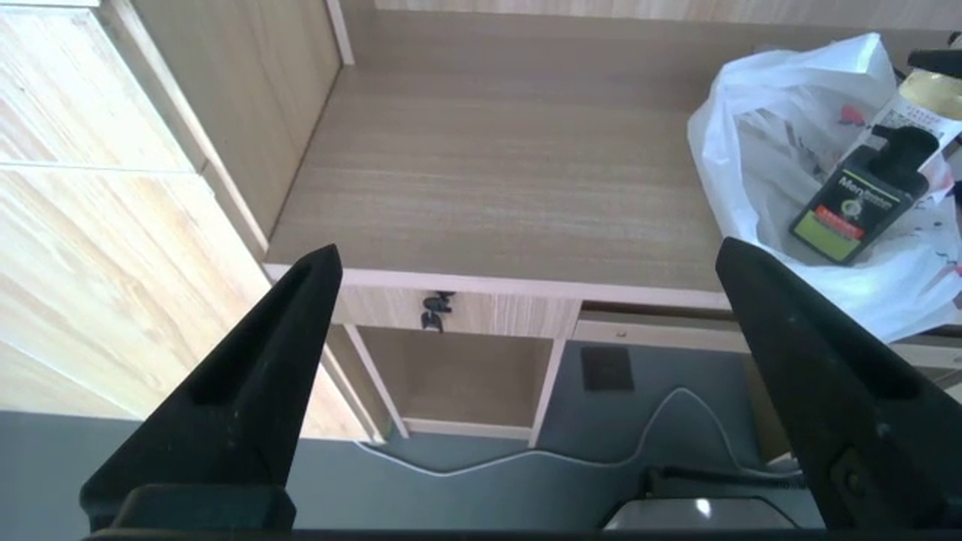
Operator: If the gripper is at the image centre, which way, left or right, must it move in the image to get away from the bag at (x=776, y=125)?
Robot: left
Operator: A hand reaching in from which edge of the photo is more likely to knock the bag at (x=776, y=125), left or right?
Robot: right
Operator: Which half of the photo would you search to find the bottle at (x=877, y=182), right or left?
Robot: right
